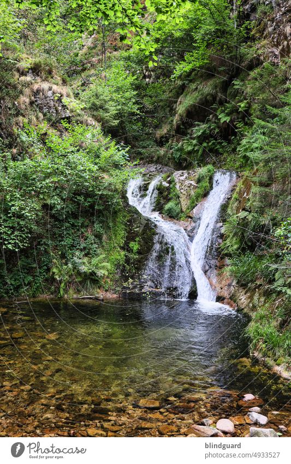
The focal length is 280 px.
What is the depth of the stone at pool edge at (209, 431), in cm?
306.8
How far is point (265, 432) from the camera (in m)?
2.904
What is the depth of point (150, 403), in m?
3.680
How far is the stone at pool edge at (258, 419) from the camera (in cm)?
328.2
